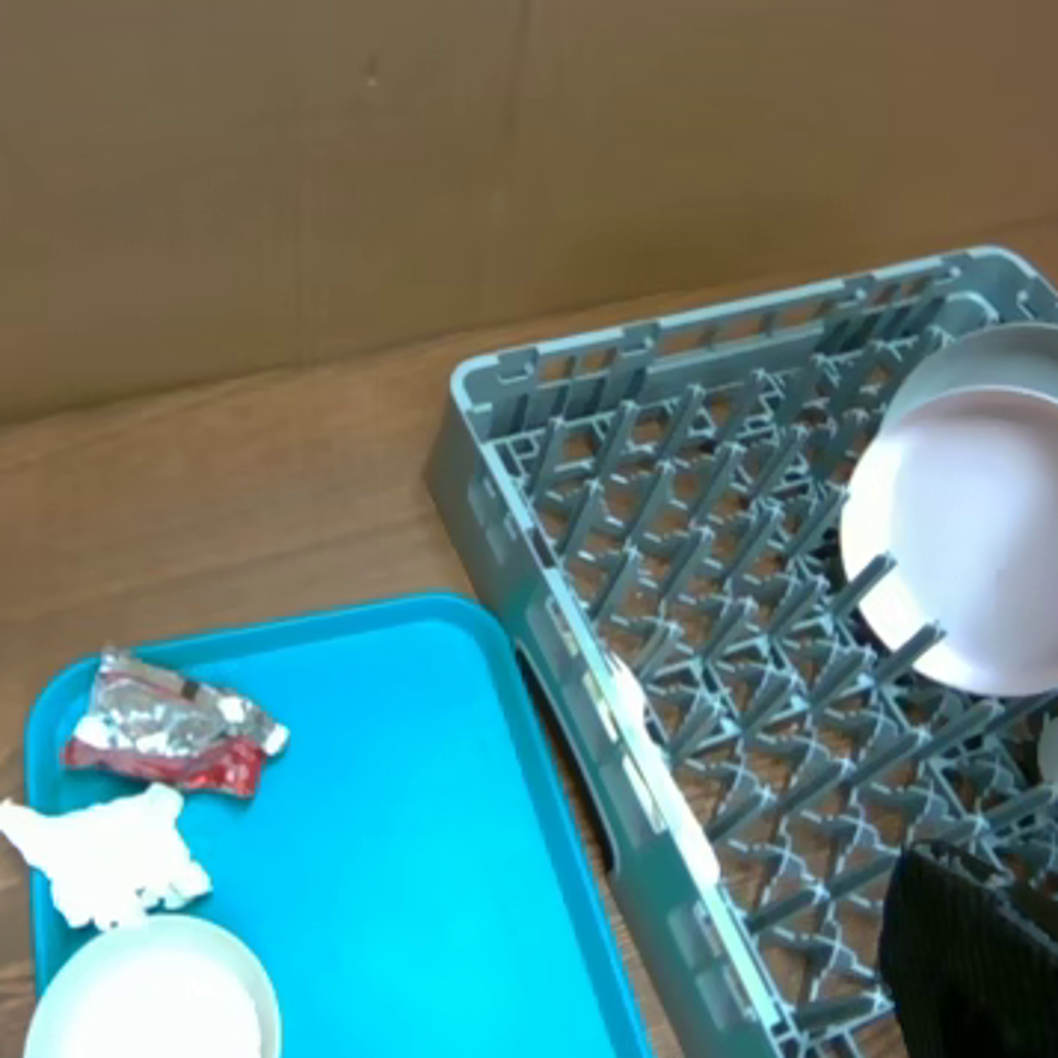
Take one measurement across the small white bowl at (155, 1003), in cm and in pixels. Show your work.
Real size ≈ 11.3 cm
Opposite edges: (45, 991), (274, 991)
Size in pixels = 274 - 45 = 229 px
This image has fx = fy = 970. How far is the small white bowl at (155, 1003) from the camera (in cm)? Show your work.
Distance = focal length × real size / size in pixels = 970 × 11.3 / 229 = 47.9 cm
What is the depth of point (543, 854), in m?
0.570
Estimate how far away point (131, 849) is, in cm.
52.6
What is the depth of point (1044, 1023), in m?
0.073
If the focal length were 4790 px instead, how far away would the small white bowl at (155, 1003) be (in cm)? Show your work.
Distance = focal length × real size / size in pixels = 4790 × 11.3 / 229 = 236.4 cm
